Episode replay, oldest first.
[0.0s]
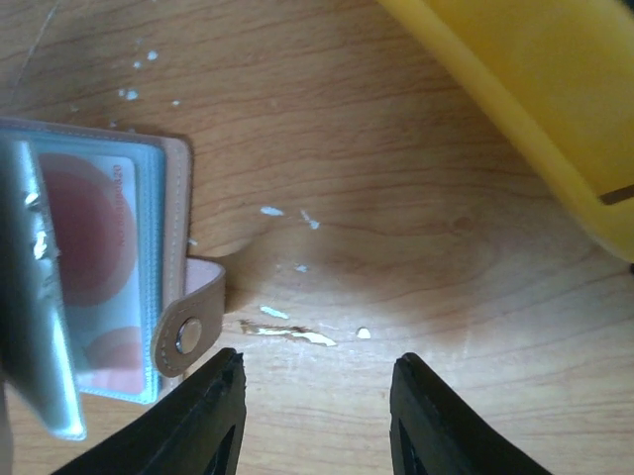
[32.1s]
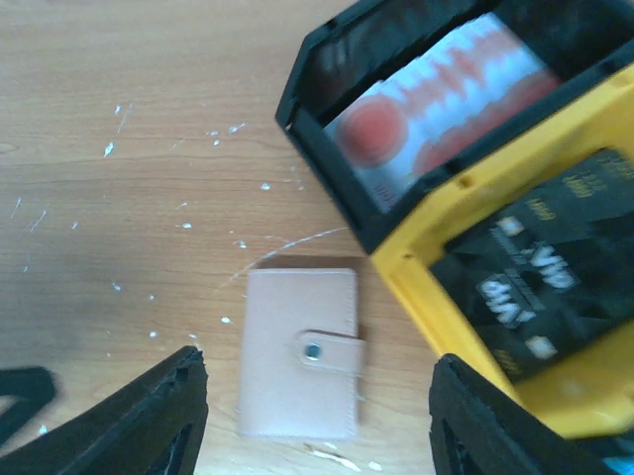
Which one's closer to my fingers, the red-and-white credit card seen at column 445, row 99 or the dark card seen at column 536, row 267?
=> dark card
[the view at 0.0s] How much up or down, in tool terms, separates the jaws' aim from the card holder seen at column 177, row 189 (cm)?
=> up: 2.5
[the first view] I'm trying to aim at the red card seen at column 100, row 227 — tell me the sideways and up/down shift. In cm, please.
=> left: 7.9 / up: 1.2
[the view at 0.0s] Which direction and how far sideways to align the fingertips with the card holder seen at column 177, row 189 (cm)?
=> left: 5.0
